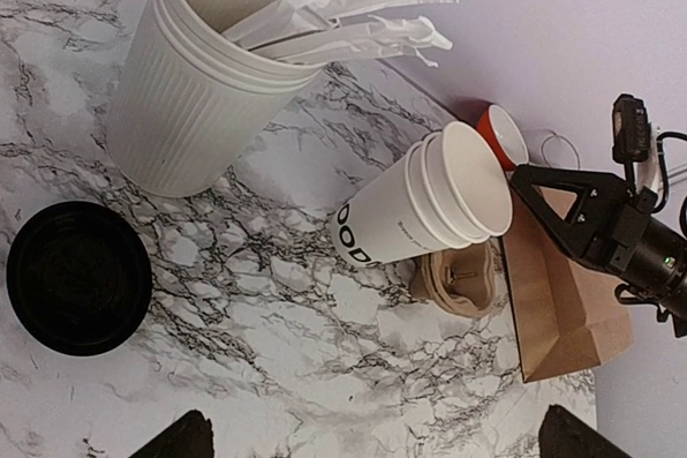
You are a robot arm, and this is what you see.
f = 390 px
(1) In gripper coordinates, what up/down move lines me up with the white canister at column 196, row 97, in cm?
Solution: Move the gripper 7.6 centimetres up.
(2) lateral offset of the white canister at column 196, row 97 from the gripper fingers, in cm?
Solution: It's 8.7 centimetres left.
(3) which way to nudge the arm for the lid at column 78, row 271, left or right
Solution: Left!
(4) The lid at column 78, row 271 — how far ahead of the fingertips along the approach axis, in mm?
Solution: 99 millimetres from the fingertips.
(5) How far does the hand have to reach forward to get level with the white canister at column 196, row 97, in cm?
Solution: Around 11.8 centimetres to go.
